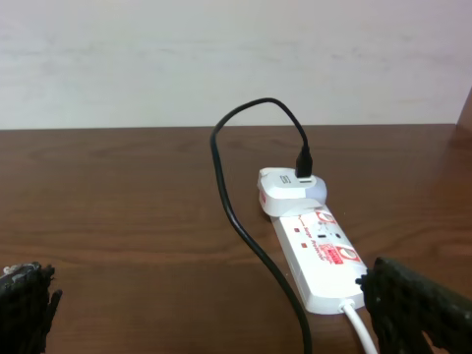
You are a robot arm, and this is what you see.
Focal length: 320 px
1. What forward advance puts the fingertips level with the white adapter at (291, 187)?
Close to 23.4 cm.
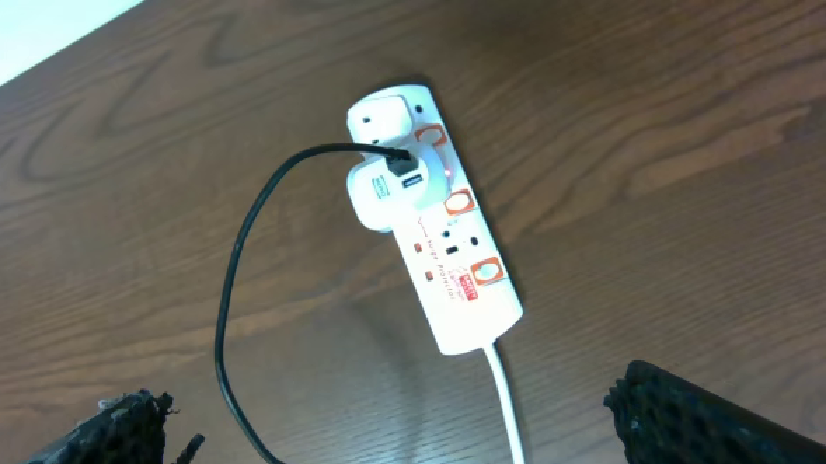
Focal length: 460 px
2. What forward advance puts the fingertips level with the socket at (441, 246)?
Close to 23.0 cm.
